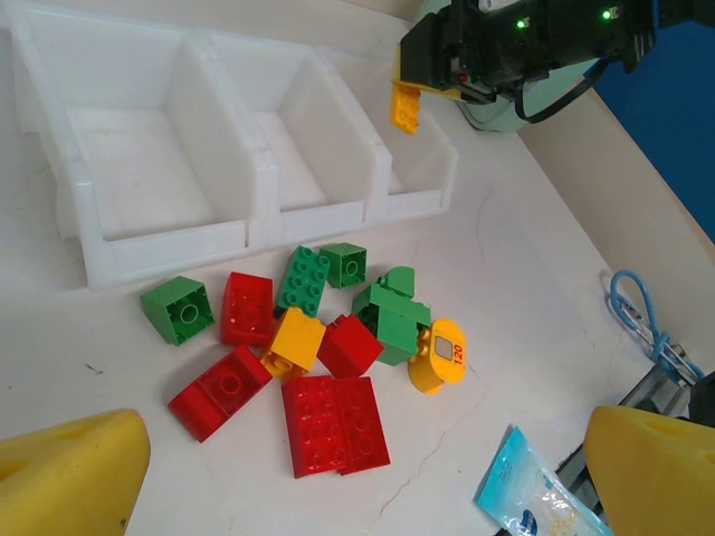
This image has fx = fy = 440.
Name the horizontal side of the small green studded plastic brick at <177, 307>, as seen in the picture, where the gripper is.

right

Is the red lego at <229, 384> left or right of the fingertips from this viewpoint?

left

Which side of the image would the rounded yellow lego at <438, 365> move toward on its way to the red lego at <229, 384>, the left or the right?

left

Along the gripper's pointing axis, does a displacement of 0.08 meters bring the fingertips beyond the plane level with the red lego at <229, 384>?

no

